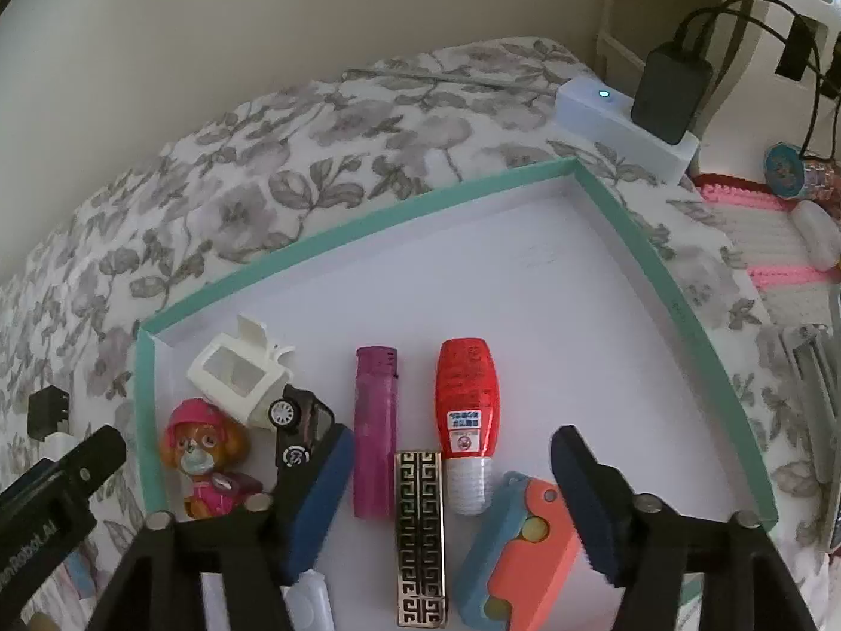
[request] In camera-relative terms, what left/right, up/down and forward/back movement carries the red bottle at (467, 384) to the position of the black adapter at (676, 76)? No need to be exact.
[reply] 13 cm to the right; 18 cm up; 0 cm forward
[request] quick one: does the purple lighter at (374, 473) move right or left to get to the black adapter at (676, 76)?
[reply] right
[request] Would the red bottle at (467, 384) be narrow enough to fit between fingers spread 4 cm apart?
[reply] yep
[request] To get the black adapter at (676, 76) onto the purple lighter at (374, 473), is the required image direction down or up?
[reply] down
